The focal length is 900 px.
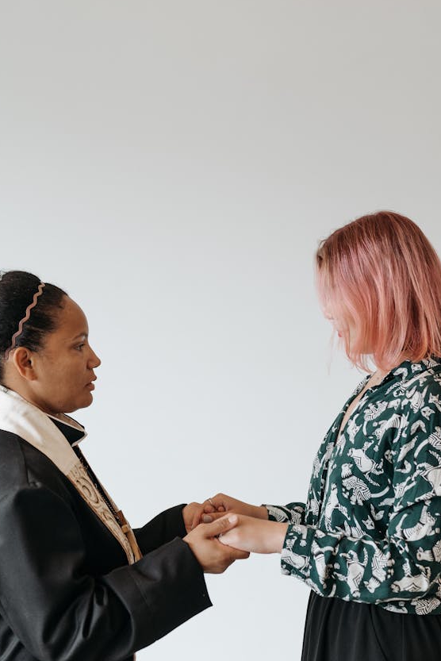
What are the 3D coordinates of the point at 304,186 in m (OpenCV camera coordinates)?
(0.29, -0.49, 3.02)

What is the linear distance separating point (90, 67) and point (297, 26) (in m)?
0.73

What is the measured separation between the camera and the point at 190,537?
1.64m

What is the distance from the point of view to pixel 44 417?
5.32 feet

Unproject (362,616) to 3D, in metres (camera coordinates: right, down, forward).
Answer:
(0.26, 0.52, 1.68)

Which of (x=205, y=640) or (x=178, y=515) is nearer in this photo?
(x=178, y=515)

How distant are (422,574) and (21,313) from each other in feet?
2.75

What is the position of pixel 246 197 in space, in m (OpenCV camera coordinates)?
(0.09, -0.45, 3.04)

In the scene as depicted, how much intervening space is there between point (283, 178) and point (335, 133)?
232 mm

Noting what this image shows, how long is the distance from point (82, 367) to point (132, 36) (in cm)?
176

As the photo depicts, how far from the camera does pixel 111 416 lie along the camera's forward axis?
10.2 ft

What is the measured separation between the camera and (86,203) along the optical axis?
310 cm

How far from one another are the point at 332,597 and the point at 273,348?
1380mm

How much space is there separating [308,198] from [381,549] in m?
1.67

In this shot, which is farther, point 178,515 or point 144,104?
point 144,104

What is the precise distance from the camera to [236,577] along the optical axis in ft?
10.2

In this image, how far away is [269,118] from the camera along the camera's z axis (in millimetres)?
3035

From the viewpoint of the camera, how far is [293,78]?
3.02m

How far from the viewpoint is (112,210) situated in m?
3.09

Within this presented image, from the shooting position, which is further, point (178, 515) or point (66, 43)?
point (66, 43)

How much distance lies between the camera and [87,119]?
310cm
